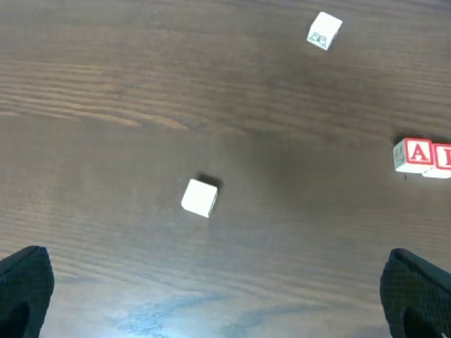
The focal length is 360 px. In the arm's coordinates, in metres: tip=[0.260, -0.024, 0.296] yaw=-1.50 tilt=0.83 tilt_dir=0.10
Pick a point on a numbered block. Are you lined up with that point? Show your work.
Numbered block: at (448, 167)
Spot straight below the gripper: (219, 277)
Gap right in the image: about 0.244 m
Gap up in the image: about 0.109 m
Image right, in the arm's axes = (cos(yaw), sin(yaw)) = (cos(-1.50), sin(-1.50)) = (0.071, -0.997)
Image up, in the arm's axes = (-sin(yaw), cos(yaw)) = (0.997, 0.071)
Move = gap right * image right + gap up * image up = 0.244 * (0.071, -0.997) + 0.109 * (0.997, 0.071) = (0.126, -0.236) m
New position = tip + move = (0.260, -0.024) + (0.126, -0.236) = (0.386, -0.260) m
Length of the move = sqrt(0.126^2 + (-0.236)^2) = 0.268 m
Lined up (within 0.02 m)? 0.268 >= 0.02, so no
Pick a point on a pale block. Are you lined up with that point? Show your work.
Pale block: at (202, 193)
Spot straight below the gripper: (219, 277)
Gap right in the image: about -0.018 m
Gap up in the image: about 0.083 m
Image right, in the arm's axes = (cos(yaw), sin(yaw)) = (cos(-1.50), sin(-1.50)) = (0.071, -0.997)
Image up, in the arm's axes = (-sin(yaw), cos(yaw)) = (0.997, 0.071)
Move = gap right * image right + gap up * image up = -0.018 * (0.071, -0.997) + 0.083 * (0.997, 0.071) = (0.081, 0.024) m
New position = tip + move = (0.260, -0.024) + (0.081, 0.024) = (0.341, 0.000) m
Length of the move = sqrt(0.081^2 + 0.024^2) = 0.084 m
Lined up (within 0.02 m)? 0.084 >= 0.02, so no
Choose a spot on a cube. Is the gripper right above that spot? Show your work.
Cube: at (413, 159)
Spot straight below the gripper: (219, 277)
Gap right in the image: about 0.210 m
Gap up in the image: about 0.119 m
Image right, in the arm's axes = (cos(yaw), sin(yaw)) = (cos(-1.50), sin(-1.50)) = (0.071, -0.997)
Image up, in the arm's axes = (-sin(yaw), cos(yaw)) = (0.997, 0.071)
Move = gap right * image right + gap up * image up = 0.210 * (0.071, -0.997) + 0.119 * (0.997, 0.071) = (0.134, -0.201) m
New position = tip + move = (0.260, -0.024) + (0.134, -0.201) = (0.394, -0.225) m
Length of the move = sqrt(0.134^2 + (-0.201)^2) = 0.242 m
Lined up (within 0.02 m)? 0.242 >= 0.02, so no
